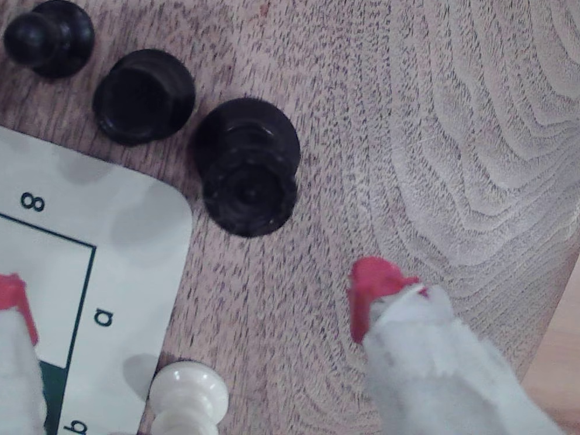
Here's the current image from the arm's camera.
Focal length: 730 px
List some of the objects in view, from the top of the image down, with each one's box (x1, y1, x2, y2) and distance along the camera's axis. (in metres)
black chess pawn: [3, 0, 94, 78], 0.141 m
black chess pawn: [93, 49, 195, 146], 0.136 m
black chess pawn: [192, 98, 301, 237], 0.123 m

